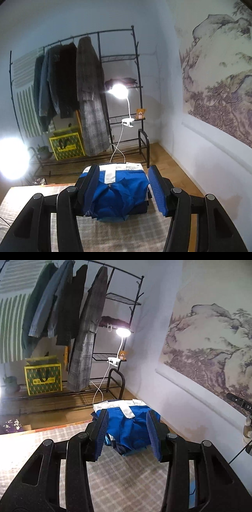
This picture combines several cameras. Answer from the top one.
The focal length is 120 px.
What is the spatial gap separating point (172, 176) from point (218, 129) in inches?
27.69

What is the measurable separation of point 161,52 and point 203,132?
1.010 meters

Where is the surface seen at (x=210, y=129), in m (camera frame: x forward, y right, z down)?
(0.742, 0.651, 0.018)

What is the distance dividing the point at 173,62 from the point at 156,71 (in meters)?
0.445

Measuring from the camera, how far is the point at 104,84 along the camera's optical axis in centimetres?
111.1

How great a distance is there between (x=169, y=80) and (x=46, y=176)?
72.33 inches

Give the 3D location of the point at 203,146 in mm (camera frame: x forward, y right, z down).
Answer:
(846, 658, 165)

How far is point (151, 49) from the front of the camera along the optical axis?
1.336 m

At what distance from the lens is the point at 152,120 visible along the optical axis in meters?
1.724

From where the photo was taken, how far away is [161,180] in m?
0.091

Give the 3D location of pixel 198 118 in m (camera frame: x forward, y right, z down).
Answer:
(0.859, 0.612, -0.071)

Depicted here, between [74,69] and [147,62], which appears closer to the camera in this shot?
[74,69]

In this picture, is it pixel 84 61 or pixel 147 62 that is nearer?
pixel 84 61

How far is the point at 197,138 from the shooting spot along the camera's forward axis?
91.7 centimetres

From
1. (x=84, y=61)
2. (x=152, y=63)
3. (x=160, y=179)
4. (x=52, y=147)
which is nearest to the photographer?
(x=160, y=179)

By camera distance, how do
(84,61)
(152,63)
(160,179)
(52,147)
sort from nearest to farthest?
1. (160,179)
2. (84,61)
3. (52,147)
4. (152,63)

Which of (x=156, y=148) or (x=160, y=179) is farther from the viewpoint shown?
(x=156, y=148)

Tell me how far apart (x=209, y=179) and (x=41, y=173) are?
1.872 meters

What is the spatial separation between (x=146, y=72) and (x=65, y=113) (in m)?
1.153

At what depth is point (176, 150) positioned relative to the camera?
1.307 meters

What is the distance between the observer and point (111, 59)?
1193mm

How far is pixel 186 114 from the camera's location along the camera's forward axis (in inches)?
40.62

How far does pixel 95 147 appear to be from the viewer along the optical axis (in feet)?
3.619
